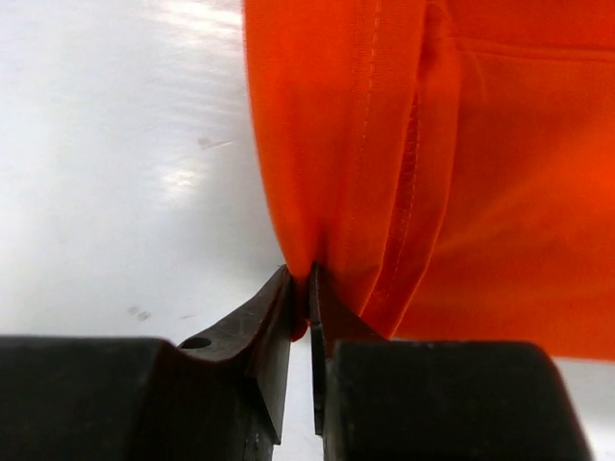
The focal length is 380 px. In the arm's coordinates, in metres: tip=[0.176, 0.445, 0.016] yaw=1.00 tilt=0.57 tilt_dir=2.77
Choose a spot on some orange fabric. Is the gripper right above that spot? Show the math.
Orange fabric: at (436, 134)
Spot straight below the gripper: (301, 275)
Offset right in the picture ≈ 0.047 m
Offset up in the picture ≈ 0.054 m
Picture right, in the arm's axes = (cos(yaw), sin(yaw)) = (cos(1.00), sin(1.00)) = (0.540, 0.841)
Picture up, in the arm's axes = (-sin(yaw), cos(yaw)) = (-0.841, 0.540)
Move = offset right × picture right + offset up × picture up = 0.047 × (0.540, 0.841) + 0.054 × (-0.841, 0.540) = (-0.020, 0.069) m
Target = tip + move = (0.176, 0.445) + (-0.020, 0.069) = (0.156, 0.514) m
Distance to move = √((-0.020)² + 0.069²) = 0.072 m
Lined up (within 0.02 m)? 0.072 ≥ 0.02, so no
